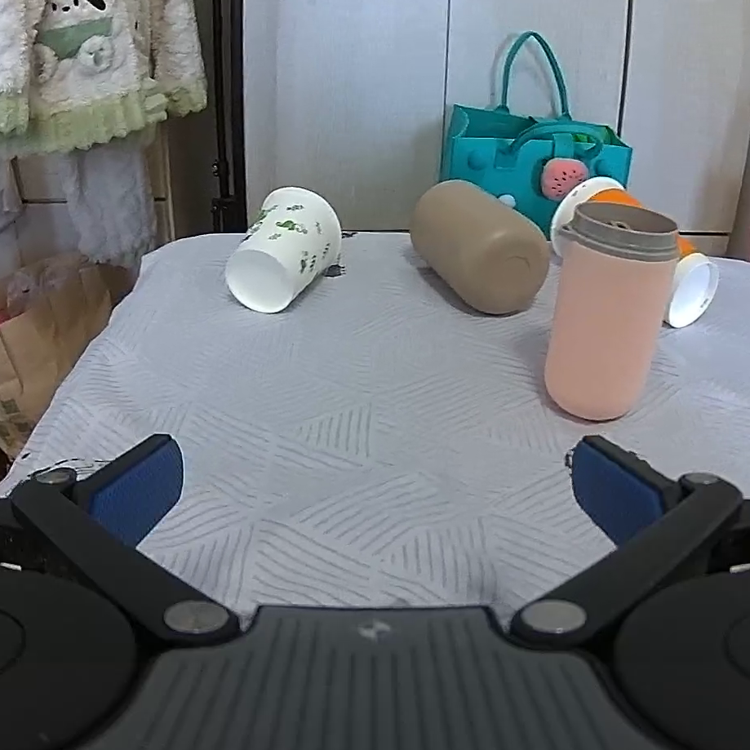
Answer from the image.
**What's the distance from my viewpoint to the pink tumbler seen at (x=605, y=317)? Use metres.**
It's about 0.290 metres away.

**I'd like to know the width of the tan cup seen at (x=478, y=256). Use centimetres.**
It's about 7.4 centimetres across.

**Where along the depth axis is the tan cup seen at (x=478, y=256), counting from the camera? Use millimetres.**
Close to 402 millimetres.

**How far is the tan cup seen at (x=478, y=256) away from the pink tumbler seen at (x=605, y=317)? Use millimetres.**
Approximately 126 millimetres.

